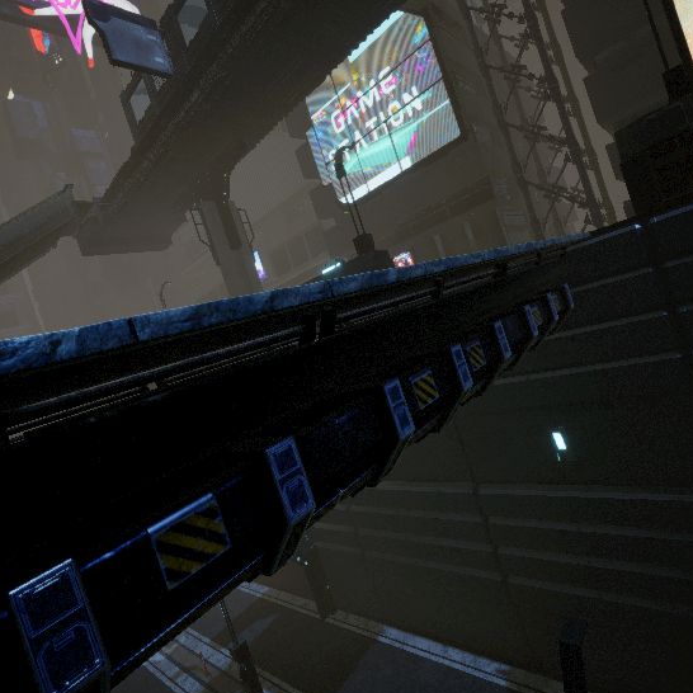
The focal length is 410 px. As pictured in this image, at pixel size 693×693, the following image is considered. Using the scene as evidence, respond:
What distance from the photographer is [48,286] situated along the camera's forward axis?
7959cm

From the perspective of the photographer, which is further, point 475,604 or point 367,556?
point 367,556

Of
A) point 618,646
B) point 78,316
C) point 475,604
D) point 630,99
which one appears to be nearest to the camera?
point 618,646

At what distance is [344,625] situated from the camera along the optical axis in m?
17.8

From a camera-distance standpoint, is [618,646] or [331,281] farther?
[618,646]

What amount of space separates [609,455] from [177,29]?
882 inches

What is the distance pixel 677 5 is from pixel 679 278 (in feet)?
49.7

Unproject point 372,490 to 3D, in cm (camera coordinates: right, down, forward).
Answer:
(101, 528, 1533)

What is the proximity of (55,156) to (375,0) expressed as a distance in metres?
69.1

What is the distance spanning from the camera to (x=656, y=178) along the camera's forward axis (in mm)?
7912

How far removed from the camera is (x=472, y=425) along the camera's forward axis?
12050mm

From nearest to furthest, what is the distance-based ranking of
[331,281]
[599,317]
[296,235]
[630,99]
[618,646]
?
1. [331,281]
2. [599,317]
3. [618,646]
4. [630,99]
5. [296,235]

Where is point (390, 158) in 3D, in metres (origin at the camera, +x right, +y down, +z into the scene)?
(2.57, -10.94, 22.78)

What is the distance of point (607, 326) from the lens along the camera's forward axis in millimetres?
8859

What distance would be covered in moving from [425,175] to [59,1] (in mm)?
41032

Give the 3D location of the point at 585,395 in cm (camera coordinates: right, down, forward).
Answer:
(574, 114, 954)

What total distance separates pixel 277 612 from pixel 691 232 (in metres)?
21.9

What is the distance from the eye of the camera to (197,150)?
21253mm

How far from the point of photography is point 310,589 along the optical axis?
2032 cm

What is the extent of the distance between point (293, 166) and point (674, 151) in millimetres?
31045

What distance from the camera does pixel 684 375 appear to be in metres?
8.17

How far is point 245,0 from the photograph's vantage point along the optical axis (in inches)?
549
